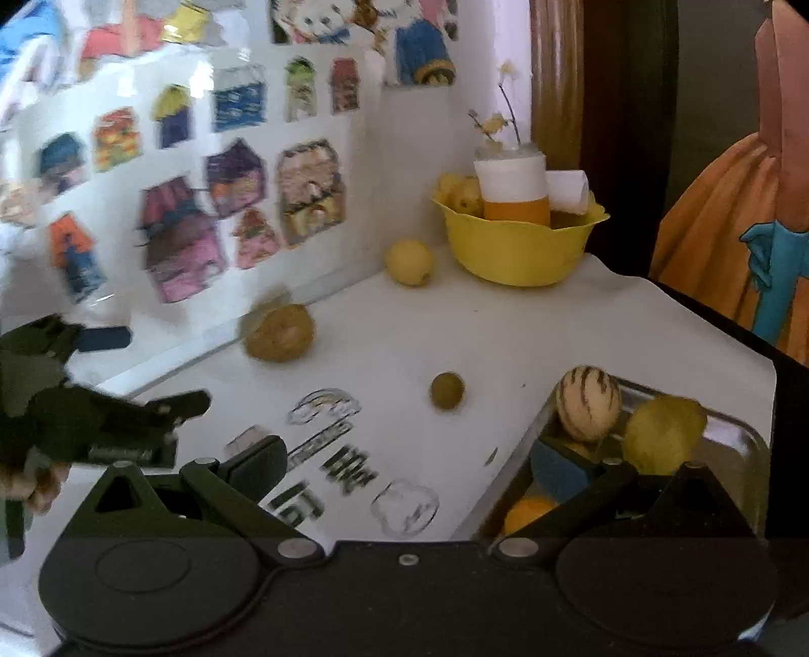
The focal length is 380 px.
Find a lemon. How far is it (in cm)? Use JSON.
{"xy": [408, 261], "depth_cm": 42.6}
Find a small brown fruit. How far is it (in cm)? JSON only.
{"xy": [284, 334], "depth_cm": 32.6}
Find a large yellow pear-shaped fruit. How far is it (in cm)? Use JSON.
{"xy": [664, 429], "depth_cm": 20.3}
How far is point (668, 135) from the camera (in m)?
0.46
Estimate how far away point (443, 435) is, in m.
0.28
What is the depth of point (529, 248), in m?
0.37
